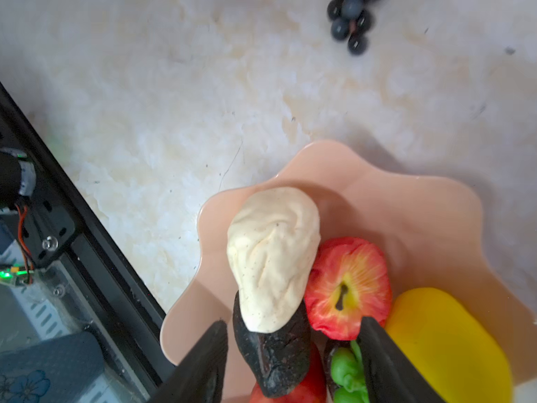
Q1. Assuming the lens faces north, is the cream pear east or west of the yellow lemon?
A1. west

Q2. Which direction in the camera image, right or left, would you advise sending the gripper so it ends up nearer the yellow lemon?
A2. right

Q3. To move the peach-pink fruit bowl near column 419, row 223 to the centre of the picture, should it be slid left or right?
A3. left

Q4. If y increases upward from the bottom of the image, is the y of the cream pear minus the y of the dark avocado positive or negative?
A4. positive

Q5. Which of the dark avocado or the red apple would a wiper moving upward from the image's bottom border reach sooner?
A5. the dark avocado

